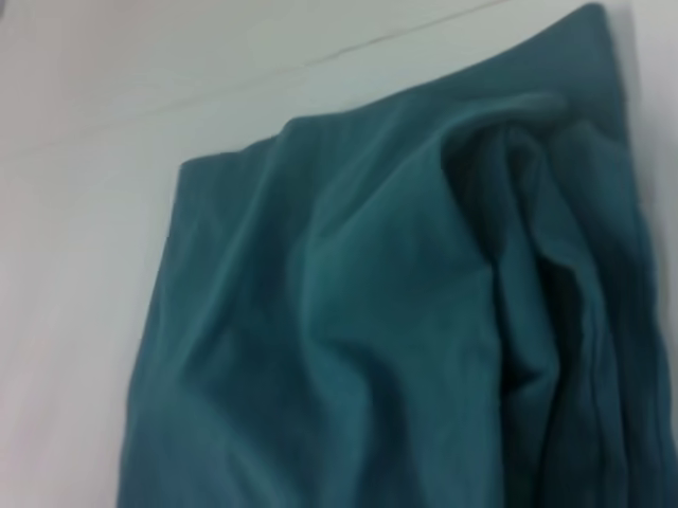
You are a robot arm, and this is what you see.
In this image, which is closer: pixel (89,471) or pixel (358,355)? pixel (358,355)
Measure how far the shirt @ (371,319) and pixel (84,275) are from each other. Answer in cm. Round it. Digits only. 30
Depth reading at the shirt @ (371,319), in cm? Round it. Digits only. 24
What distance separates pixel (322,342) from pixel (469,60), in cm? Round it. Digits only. 17
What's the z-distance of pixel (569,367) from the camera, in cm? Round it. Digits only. 21
